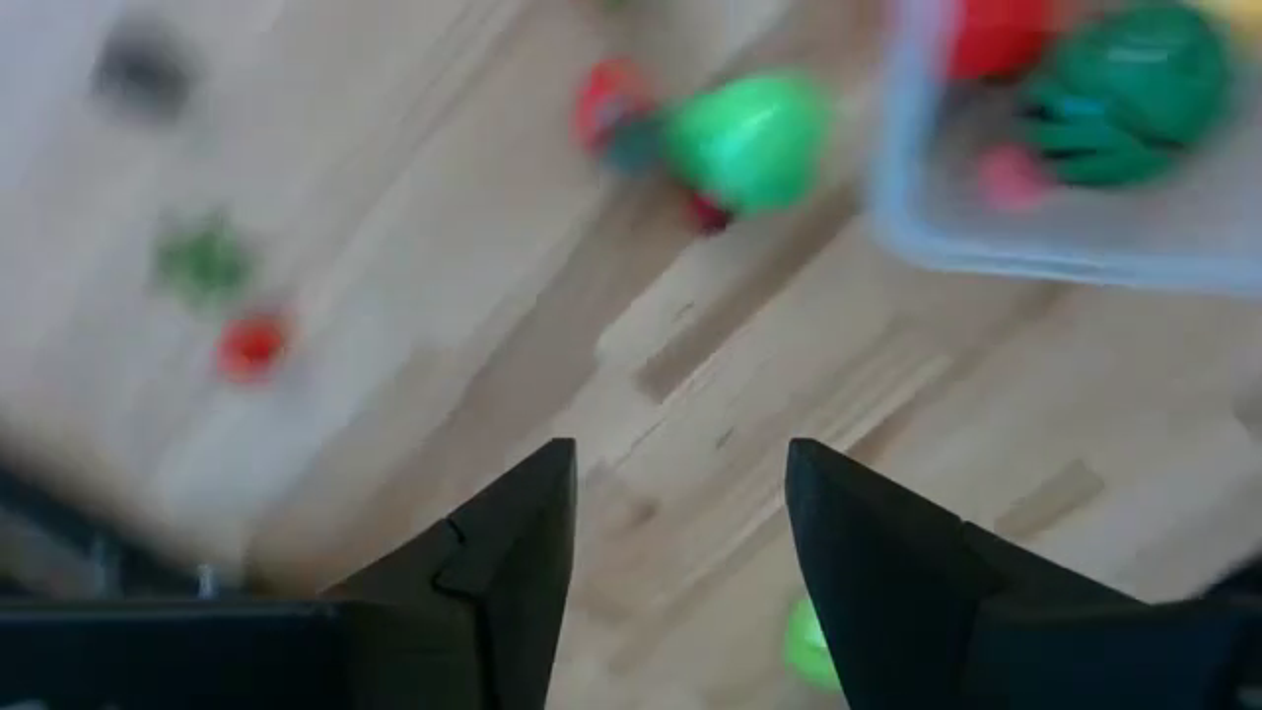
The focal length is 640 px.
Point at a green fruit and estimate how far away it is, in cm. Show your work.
Position in the image: (742, 137)
Edge pixels: (737, 81), (762, 208)
Size in pixels = sqrt((762 - 737)^2 + (208 - 81)^2) = 129 px
Physical size ≈ 5.3 cm
Depth = focal length * physical size / size in pixels = 640 * 5.3 / 129 = 26.3 cm
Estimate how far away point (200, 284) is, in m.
0.304
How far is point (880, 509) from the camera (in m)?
0.078
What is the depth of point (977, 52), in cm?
24.9
